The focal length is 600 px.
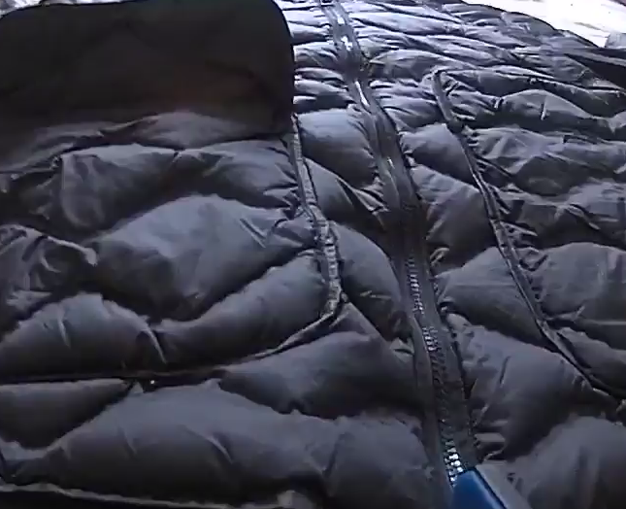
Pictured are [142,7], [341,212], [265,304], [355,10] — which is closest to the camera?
[265,304]

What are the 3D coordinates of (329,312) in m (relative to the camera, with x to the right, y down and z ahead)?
(0.006, 0.020, 0.213)

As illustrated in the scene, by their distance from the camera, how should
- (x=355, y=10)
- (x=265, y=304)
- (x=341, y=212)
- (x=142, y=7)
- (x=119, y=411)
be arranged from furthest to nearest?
(x=355, y=10), (x=142, y=7), (x=341, y=212), (x=265, y=304), (x=119, y=411)

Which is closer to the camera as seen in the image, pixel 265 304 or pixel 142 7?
pixel 265 304

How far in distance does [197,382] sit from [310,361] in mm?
38

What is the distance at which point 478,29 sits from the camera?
1.738ft

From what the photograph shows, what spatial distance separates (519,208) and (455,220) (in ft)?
0.127

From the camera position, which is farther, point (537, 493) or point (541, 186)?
point (541, 186)

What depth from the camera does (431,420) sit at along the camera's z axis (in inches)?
8.13

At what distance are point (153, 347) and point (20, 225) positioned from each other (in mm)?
108

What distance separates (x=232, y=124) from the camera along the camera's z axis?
32.1cm

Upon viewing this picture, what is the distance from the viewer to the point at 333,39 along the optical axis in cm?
48.8

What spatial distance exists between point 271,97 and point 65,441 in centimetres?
24.8

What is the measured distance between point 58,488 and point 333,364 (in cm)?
9.6

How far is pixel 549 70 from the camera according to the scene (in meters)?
0.458

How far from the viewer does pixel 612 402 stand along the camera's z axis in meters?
0.209

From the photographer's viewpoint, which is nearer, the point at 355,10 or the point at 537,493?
the point at 537,493

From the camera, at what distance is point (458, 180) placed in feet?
1.057

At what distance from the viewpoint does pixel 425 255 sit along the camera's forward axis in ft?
0.931

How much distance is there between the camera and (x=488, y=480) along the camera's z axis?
0.325 ft

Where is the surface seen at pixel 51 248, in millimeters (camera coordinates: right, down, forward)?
(-109, -4, 235)

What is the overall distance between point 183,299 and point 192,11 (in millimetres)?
222

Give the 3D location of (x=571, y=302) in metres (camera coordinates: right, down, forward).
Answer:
(0.115, 0.019, 0.246)
